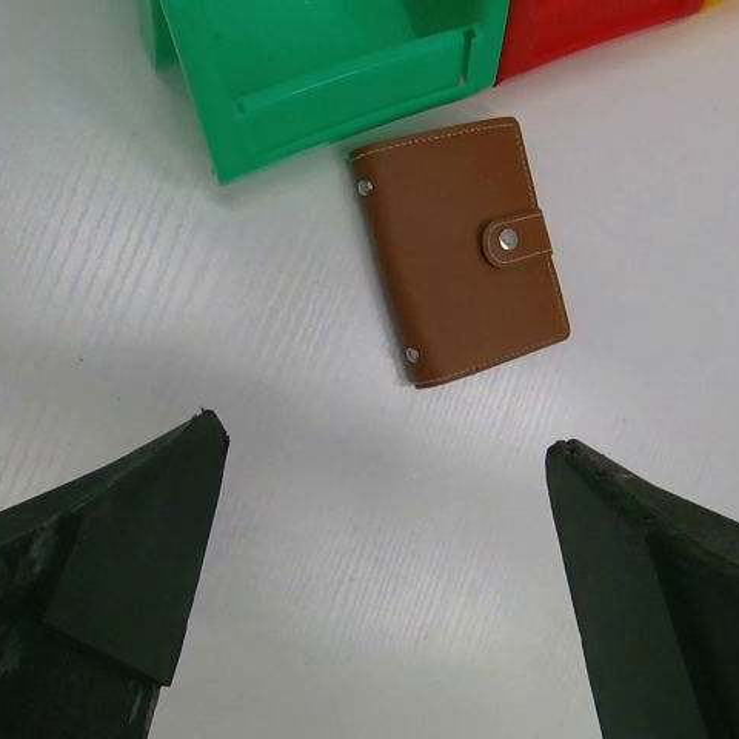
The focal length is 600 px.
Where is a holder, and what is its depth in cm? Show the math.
Position in the image: (461, 247)
Edges: (430, 132), (494, 367)
Span in pixels = sqrt((494 - 430)^2 + (367 - 132)^2) = 244 px
Real span: about 10.4 cm
Distance = focal length * real span / span in pixels = 600 * 10.4 / 244 = 25.6 cm
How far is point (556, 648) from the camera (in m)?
0.316
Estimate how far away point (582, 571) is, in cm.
11.8
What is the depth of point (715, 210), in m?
0.337
